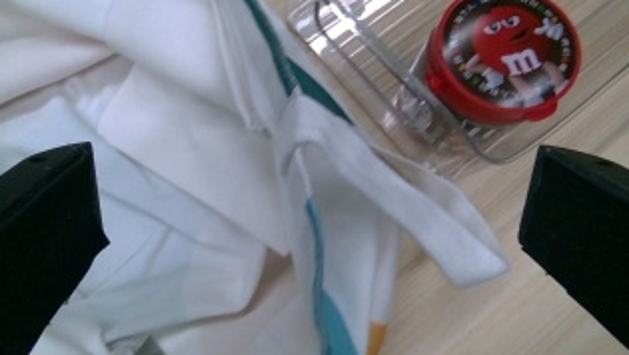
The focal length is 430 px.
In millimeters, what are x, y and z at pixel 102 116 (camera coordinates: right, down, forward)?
(-134, -38, 262)

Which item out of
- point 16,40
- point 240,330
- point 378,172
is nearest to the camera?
point 378,172

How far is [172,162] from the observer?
0.846 feet

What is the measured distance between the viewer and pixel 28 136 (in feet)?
0.83

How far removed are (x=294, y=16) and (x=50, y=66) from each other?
157mm

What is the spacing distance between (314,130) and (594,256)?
0.329ft

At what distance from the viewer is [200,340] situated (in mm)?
221

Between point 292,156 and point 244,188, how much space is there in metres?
0.08

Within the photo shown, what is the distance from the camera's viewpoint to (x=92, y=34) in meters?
0.24

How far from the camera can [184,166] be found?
257 millimetres

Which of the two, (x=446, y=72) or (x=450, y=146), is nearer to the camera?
(x=446, y=72)

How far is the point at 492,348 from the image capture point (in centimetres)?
25.1

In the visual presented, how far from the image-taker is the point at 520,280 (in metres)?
0.26

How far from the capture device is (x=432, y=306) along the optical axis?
254 mm

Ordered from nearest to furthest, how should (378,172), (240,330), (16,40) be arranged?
(378,172) → (240,330) → (16,40)

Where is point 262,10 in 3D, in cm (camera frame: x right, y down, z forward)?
(-2.4, -7.5, 19.1)

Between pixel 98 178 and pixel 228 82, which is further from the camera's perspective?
pixel 98 178

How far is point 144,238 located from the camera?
25.0 cm

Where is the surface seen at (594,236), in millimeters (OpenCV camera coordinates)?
(49, 10, 80)

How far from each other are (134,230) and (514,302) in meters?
0.22

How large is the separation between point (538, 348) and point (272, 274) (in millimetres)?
152

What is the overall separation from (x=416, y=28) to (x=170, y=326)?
234mm

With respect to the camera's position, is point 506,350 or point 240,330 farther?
point 506,350
